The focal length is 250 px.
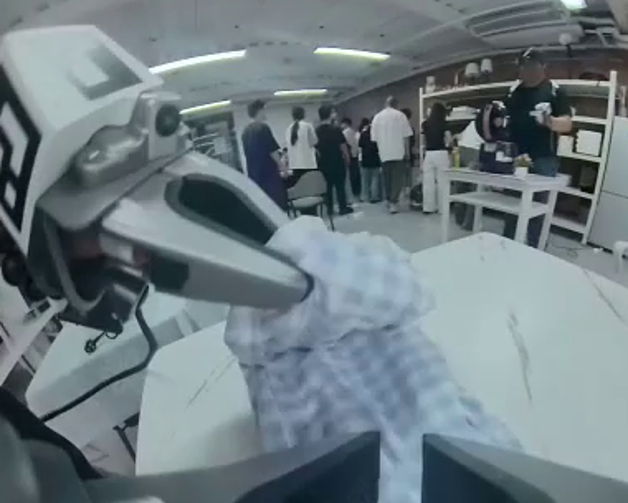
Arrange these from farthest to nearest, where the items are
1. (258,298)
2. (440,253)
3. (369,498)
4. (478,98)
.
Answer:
(478,98) > (440,253) > (258,298) > (369,498)

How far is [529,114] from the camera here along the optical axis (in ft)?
4.352

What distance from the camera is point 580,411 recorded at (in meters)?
0.099

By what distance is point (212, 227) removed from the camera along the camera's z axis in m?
0.120

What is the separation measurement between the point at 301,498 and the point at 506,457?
70mm

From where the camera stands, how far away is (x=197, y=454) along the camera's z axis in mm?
188

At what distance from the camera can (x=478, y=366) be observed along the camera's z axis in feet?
0.616

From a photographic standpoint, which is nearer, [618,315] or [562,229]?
[618,315]

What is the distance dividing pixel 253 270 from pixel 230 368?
22.1 centimetres

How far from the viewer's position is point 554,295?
9.63 inches

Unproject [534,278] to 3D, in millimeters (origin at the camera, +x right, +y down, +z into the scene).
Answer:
(347, 27, 295)

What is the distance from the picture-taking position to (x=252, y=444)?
0.186 metres

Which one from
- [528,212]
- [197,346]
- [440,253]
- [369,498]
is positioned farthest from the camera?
[528,212]

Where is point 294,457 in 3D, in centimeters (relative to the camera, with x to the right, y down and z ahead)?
(-1.1, 6.5, 6.7)

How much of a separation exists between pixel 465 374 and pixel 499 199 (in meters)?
1.967

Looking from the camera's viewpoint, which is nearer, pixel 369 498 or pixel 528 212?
pixel 369 498

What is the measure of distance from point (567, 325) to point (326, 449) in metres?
0.326

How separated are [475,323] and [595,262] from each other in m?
2.739

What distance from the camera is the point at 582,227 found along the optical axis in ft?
6.006

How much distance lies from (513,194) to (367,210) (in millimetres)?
2594

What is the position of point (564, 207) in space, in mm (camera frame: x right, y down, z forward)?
(3057, -787, 2176)

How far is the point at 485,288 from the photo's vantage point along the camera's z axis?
0.998 ft

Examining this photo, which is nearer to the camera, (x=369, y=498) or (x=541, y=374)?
(x=369, y=498)
